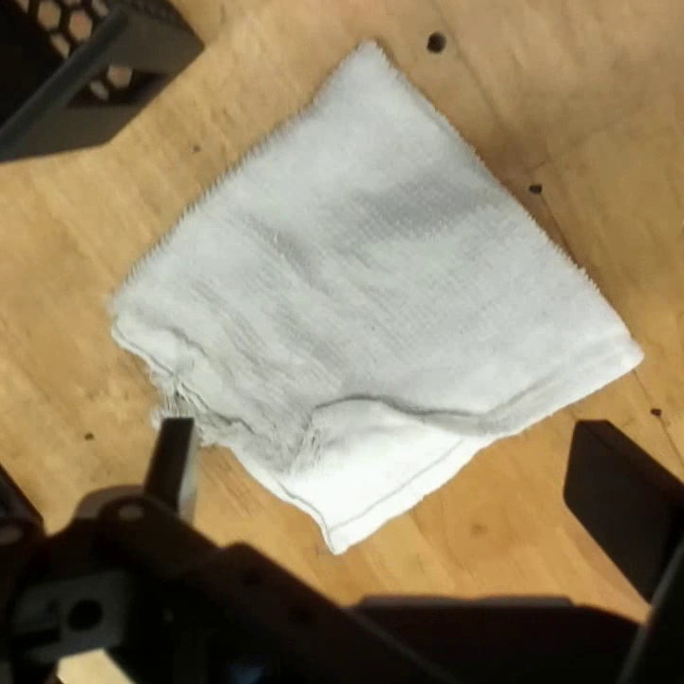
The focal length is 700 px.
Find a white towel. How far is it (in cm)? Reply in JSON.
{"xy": [357, 312], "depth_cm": 38.1}
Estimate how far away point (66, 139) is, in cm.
31.0
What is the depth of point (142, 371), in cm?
43.1
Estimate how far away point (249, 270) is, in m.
0.38
